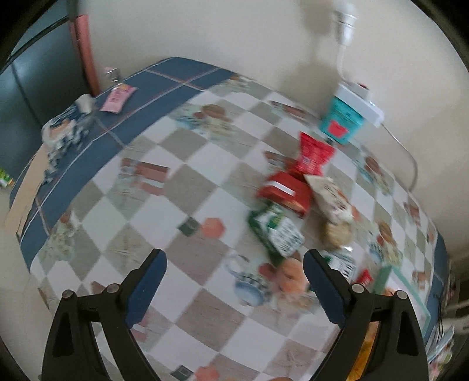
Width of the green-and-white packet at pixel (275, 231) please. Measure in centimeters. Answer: About 5.0 centimeters
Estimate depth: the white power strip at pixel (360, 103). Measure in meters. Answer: About 0.255 meters
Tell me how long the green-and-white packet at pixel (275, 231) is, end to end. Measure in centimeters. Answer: About 7.2 centimeters
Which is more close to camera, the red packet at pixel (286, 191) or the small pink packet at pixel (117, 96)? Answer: The red packet
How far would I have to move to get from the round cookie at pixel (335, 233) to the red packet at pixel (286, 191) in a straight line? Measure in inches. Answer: About 3.8 inches
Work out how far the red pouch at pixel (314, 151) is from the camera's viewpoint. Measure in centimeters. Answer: About 24.9 centimeters
